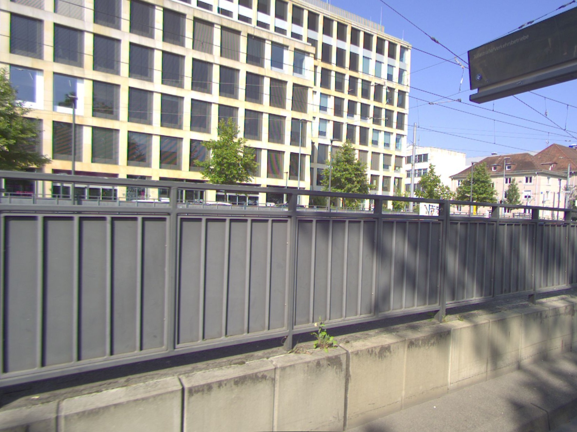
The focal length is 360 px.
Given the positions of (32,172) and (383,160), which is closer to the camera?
(32,172)

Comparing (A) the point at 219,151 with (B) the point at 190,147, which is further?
(B) the point at 190,147

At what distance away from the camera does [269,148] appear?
128 feet

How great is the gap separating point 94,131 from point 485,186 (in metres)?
44.8

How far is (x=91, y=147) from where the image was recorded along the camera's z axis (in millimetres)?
30778

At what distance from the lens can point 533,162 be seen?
2774 inches

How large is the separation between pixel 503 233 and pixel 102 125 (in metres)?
32.1

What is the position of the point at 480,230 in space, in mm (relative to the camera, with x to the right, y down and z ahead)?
(11442, 856, 20673)

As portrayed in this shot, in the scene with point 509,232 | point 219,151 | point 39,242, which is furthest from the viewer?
point 219,151

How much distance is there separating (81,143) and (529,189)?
253 feet

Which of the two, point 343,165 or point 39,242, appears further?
point 343,165

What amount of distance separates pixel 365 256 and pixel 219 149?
2623 cm

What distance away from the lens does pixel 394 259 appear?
258 centimetres

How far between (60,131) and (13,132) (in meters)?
8.60

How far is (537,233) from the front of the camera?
23.8 m

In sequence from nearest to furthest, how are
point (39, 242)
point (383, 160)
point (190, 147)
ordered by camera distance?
point (39, 242), point (190, 147), point (383, 160)

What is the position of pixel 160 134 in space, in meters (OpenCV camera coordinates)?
(-11.83, -7.24, 33.37)

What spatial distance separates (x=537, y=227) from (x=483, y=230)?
257 inches

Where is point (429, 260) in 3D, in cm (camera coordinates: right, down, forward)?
(113, 34, 279)

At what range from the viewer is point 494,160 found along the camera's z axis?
77486mm

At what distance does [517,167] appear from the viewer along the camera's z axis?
2831 inches

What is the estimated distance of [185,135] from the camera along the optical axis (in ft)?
112

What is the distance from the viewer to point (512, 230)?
878 inches
